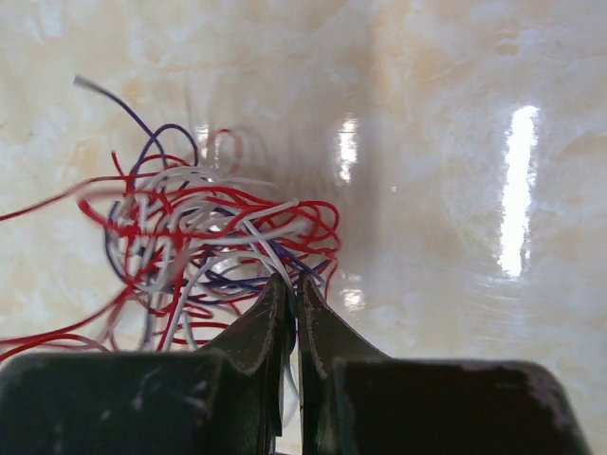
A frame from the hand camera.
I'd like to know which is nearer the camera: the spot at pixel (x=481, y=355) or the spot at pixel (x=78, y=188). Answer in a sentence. Checking the spot at pixel (x=481, y=355) against the spot at pixel (x=78, y=188), the one with less depth is the spot at pixel (x=481, y=355).
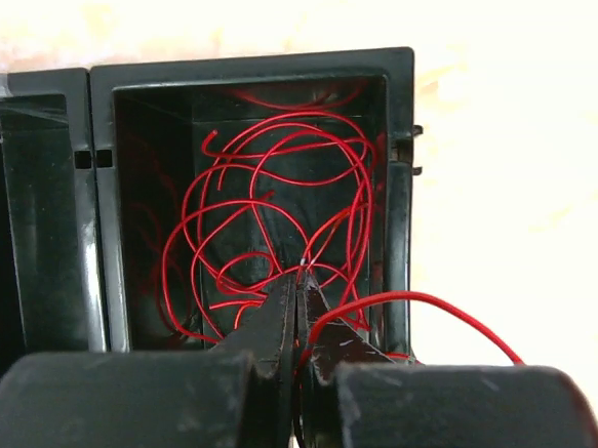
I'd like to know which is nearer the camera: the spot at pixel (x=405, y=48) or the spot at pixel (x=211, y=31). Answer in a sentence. Checking the spot at pixel (x=405, y=48) against the spot at pixel (x=211, y=31), the one with less depth is the spot at pixel (x=405, y=48).
